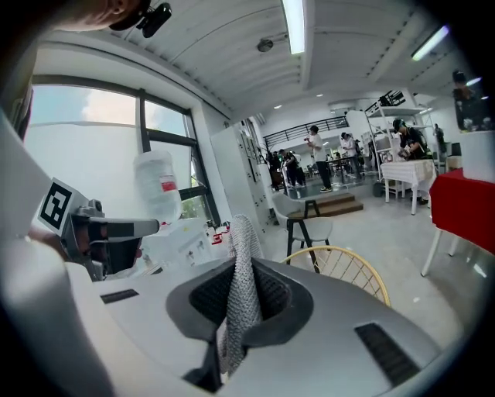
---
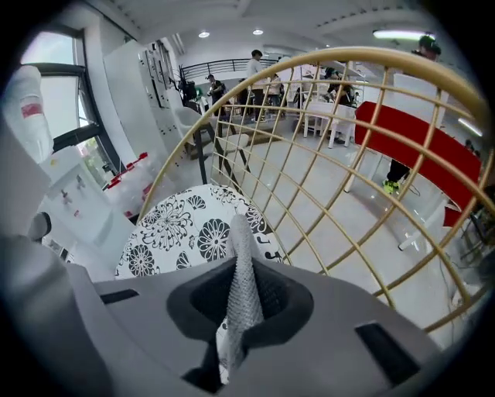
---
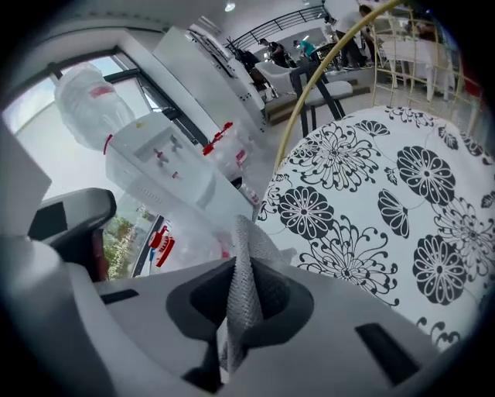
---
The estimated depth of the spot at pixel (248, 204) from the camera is 0.84 m.
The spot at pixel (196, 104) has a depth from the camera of 1.10 m.
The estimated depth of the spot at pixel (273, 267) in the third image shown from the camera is 0.08 m.
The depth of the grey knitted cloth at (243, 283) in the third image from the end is 0.08 m.
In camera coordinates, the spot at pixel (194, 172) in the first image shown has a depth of 1.85 m.
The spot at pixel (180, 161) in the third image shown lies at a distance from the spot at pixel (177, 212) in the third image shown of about 0.23 m.
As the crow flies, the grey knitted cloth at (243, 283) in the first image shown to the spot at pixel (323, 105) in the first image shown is 5.33 m.
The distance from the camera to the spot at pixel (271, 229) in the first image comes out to 2.16 m.
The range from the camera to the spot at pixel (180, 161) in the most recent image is 0.47 m.
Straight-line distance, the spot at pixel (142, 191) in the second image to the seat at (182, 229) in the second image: 0.98 m.
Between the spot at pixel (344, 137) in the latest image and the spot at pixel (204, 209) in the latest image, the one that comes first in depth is the spot at pixel (344, 137) in the latest image.
